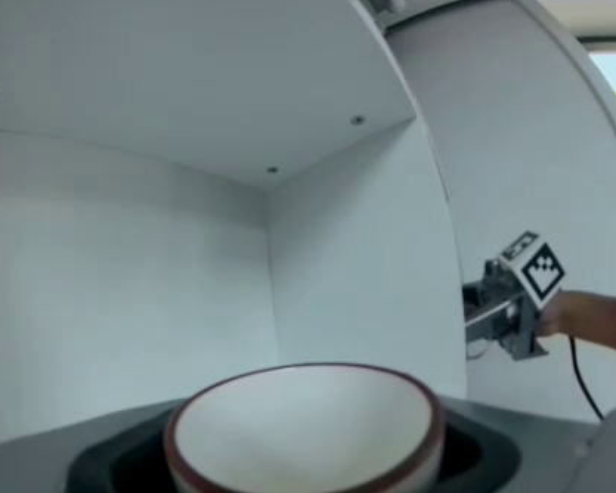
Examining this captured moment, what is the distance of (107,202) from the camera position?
188 mm

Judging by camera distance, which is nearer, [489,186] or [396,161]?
[396,161]

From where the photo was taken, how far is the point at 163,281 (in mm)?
217

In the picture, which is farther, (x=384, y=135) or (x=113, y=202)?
(x=384, y=135)

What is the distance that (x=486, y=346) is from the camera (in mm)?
580

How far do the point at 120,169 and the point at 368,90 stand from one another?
0.883 feet

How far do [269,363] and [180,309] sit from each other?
0.154 metres

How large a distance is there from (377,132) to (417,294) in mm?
189

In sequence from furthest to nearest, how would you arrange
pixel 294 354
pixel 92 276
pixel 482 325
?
1. pixel 294 354
2. pixel 482 325
3. pixel 92 276

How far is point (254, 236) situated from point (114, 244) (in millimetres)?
188

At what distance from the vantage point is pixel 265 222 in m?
0.353

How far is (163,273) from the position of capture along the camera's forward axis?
22.0cm

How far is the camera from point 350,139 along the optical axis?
0.869ft

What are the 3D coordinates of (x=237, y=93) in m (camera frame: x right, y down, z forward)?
(-0.062, -0.142, 0.186)

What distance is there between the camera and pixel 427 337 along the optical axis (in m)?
0.194

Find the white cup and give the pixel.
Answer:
(302,453)

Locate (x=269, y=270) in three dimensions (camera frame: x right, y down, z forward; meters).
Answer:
(-0.058, 0.037, 0.336)

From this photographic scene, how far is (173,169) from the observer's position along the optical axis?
25.7 centimetres
